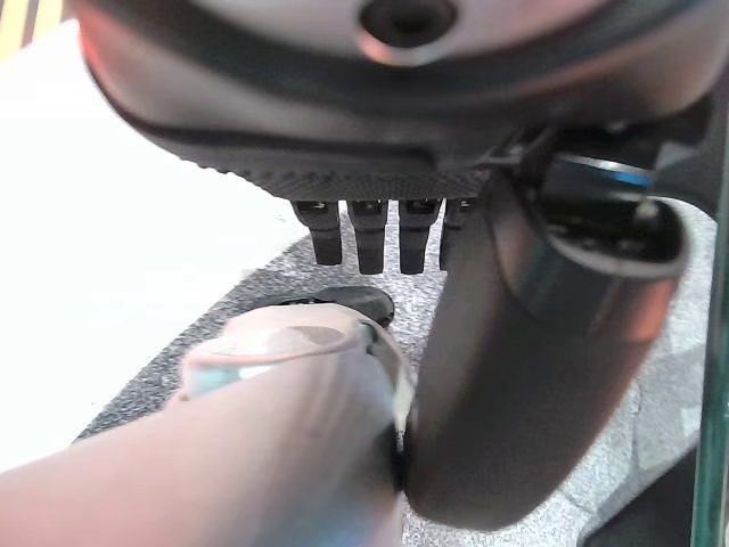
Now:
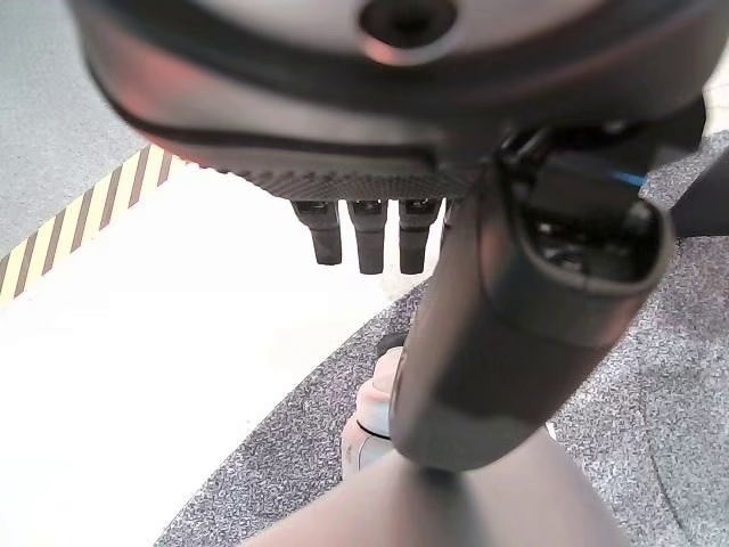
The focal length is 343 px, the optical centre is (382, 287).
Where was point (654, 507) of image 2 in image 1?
hidden
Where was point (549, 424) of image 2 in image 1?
hidden
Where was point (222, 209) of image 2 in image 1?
[38, 141]
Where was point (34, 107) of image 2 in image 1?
out of view
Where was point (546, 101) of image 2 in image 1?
on the gripper
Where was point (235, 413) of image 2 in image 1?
[72, 395]
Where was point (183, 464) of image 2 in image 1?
[11, 458]
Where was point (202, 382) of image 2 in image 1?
[24, 361]
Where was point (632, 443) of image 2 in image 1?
hidden
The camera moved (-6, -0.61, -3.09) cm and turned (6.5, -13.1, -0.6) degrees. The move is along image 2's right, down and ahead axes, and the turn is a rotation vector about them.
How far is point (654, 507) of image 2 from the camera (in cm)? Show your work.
Match in image 1: hidden, so can't triangulate
Estimated depth ≈ 45.6 cm
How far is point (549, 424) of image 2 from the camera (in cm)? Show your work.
Match in image 1: hidden, so can't triangulate
Estimated depth ≈ 47.4 cm
